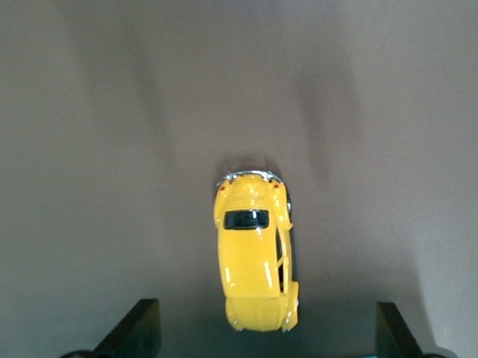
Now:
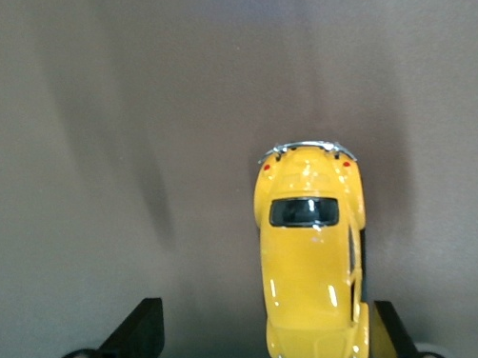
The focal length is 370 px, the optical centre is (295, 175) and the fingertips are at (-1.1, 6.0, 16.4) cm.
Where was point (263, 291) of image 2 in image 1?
[220, 277]
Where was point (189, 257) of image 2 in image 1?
[167, 250]
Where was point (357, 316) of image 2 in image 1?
[287, 290]
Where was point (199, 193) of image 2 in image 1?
[175, 202]
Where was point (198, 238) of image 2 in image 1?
[174, 235]
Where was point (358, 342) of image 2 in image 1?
[289, 309]
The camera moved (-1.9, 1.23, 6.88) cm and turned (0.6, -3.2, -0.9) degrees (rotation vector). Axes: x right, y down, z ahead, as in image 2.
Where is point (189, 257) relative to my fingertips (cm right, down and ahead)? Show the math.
In image 1: (167, 250)
Lens distortion: small
With the camera's turn undone = (167, 250) rotated by (-0.6, 3.2, 0.9) degrees = (188, 251)
Disparity in y = 251 - 257 = -6 px, too small to triangulate
Depth by eye ≈ 18.1 cm
Right of the camera = (x - centre x) · depth / focal length = (189 - 295) · 18.1 / 370 = -5.2 cm
Down from the camera = (y - centre y) · depth / focal length = (257 - 175) · 18.1 / 370 = 4.0 cm
From the fingertips = (right, down, depth) - fingertips = (-5.2, 4.0, 18.1) - (-1.1, 6.0, 16.4) = (-4.1, -2.0, 1.7) cm
Between the fingers? no
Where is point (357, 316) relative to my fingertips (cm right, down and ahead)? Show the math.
In image 1: (287, 290)
Lens distortion: small
With the camera's turn undone = (287, 290) rotated by (-0.6, 3.2, 0.9) degrees = (306, 294)
Disparity in x = 306 - 357 = -51 px
Pixels from centre = 306 - 295 = 11 px
Depth = (focal length · move right - pixels from centre · move ahead) / disparity = (370 · (-1.9) - 11 · 6.88) / (-51) = (-703 - 75.68) / (-51) = -778.68 / (-51) = 15.3 cm
Right of the camera = (x - centre x) · depth / focal length = (357 - 295) · 15.3 / 370 = 2.6 cm
Down from the camera = (y - centre y) · depth / focal length = (316 - 175) · 15.3 / 370 = 5.8 cm
From the fingertips = (right, down, depth) - fingertips = (2.6, 5.8, 15.3) - (-1.1, 6.0, 16.4) = (3.7, -0.2, -1.1) cm
Between the fingers? maybe
